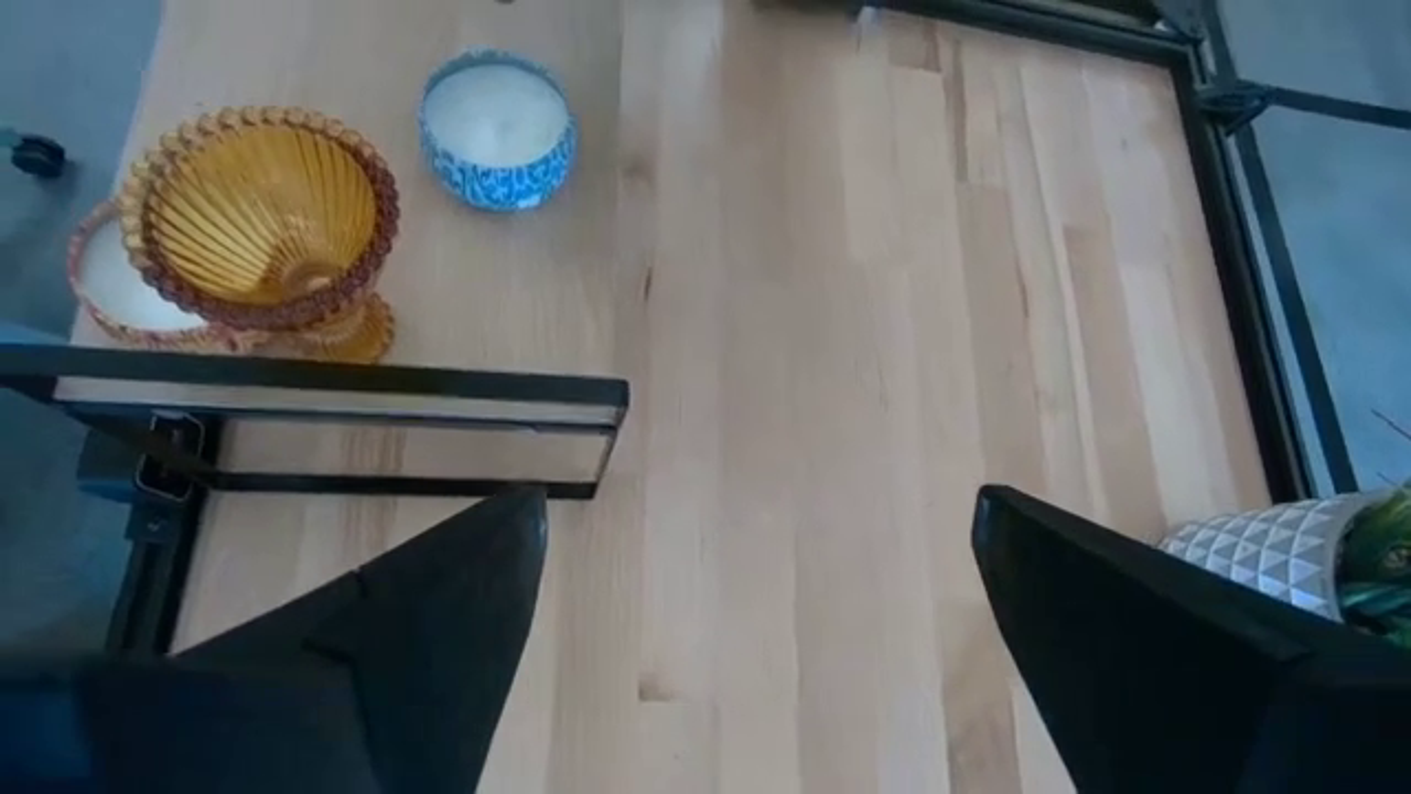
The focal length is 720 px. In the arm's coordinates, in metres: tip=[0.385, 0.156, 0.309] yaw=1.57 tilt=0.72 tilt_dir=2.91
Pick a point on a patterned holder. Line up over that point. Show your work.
Patterned holder: pixel (512, 188)
Where the gripper would land: (610, 608)
Gap right in the picture ~ -0.061 m
Gap up in the picture ~ 0.159 m
Picture right, in the arm's axes = (cos(yaw), sin(yaw)) = (cos(1.57), sin(1.57)) = (0.001, 1.000)
Picture up, in the arm's axes = (-sin(yaw), cos(yaw)) = (-1.000, 0.001)
Move = gap right * picture right + gap up * picture up = -0.061 * (0.001, 1.000) + 0.159 * (-1.000, 0.001) = (-0.159, -0.061) m
Goal = tip + move = (0.385, 0.156) + (-0.159, -0.061) = (0.226, 0.095) m
Distance to move = sqrt((-0.159)**2 + (-0.061)**2) = 0.170 m
Lined up already (within 0.02 m)? 0.170 >= 0.02, so no
